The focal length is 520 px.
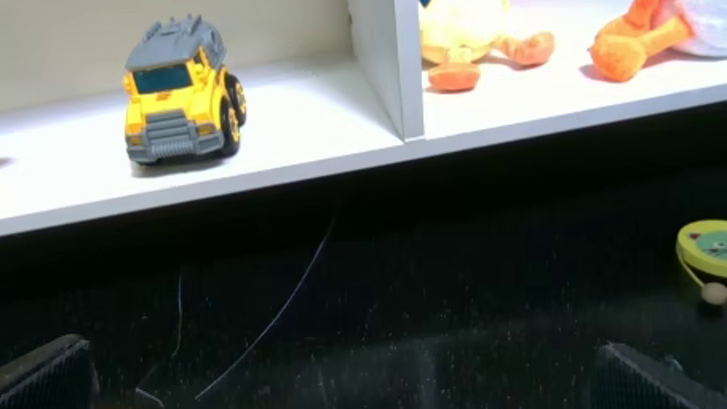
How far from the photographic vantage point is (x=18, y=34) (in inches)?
15.85

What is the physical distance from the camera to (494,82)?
0.36m

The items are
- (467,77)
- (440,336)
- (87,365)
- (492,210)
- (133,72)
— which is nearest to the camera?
(87,365)

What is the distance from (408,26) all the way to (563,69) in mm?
131

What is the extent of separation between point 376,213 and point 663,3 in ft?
0.76

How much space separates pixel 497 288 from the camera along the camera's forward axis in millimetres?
338

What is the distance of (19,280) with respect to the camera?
0.38 m

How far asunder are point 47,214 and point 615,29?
0.37 meters

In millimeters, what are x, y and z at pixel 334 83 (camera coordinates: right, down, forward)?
(-23, -92, 397)

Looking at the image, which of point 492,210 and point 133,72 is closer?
point 133,72

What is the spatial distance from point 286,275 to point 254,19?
225 millimetres

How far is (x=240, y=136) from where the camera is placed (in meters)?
0.34

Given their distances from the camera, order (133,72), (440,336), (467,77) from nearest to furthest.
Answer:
1. (133,72)
2. (440,336)
3. (467,77)

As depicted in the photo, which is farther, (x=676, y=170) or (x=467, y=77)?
(x=676, y=170)

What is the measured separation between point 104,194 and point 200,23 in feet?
0.40

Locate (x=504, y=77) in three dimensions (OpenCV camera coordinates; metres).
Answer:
(0.093, -0.085, 0.361)

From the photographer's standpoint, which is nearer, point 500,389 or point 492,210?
point 500,389

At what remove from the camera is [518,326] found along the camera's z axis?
0.31m

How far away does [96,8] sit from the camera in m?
0.41

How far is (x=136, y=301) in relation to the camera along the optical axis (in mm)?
352

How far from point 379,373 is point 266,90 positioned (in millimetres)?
234

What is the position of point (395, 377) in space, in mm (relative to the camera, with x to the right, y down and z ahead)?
(17, 95, 284)

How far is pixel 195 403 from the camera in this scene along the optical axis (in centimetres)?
27.6
